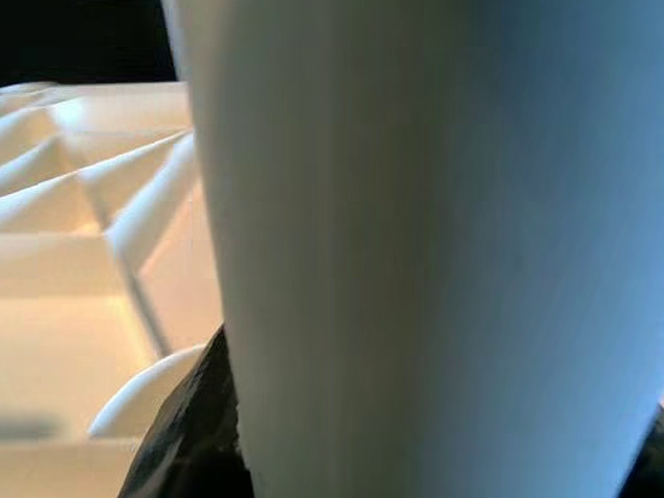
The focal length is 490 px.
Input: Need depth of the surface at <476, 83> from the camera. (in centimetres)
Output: approx. 4.1 cm
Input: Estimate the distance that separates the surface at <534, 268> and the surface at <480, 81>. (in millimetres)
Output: approx. 19 mm
